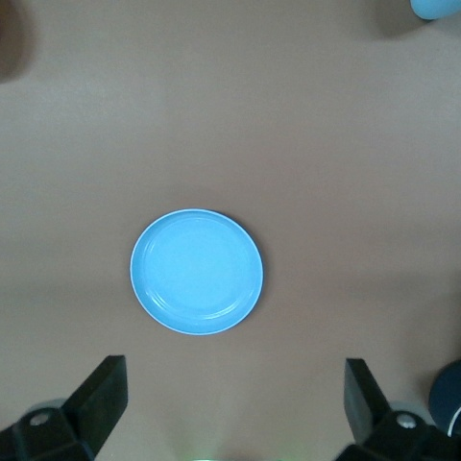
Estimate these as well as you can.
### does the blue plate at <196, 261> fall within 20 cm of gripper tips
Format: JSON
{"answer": false}

